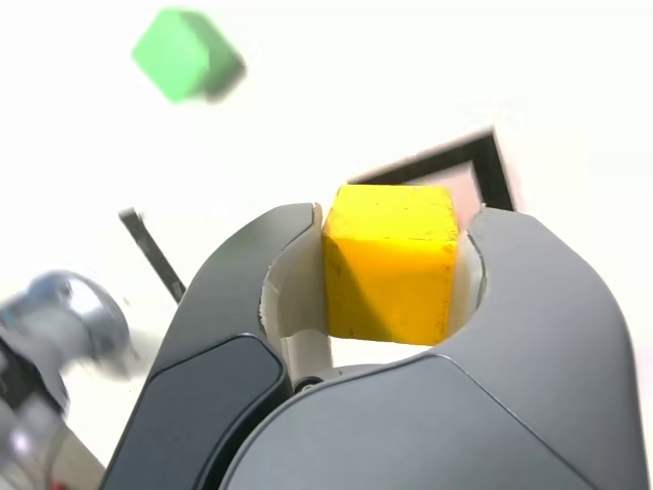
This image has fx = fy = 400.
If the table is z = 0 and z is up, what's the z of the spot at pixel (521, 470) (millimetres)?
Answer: 219
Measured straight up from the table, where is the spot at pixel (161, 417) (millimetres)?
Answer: 217
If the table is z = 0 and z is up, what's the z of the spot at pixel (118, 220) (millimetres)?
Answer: 0
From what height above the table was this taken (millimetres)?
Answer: 253
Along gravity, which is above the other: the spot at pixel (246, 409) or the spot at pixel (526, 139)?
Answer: spot at pixel (246, 409)
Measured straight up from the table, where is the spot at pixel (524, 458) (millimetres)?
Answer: 218
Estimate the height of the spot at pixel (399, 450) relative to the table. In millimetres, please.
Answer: 219
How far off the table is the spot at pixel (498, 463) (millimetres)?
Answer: 219
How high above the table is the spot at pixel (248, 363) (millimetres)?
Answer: 206
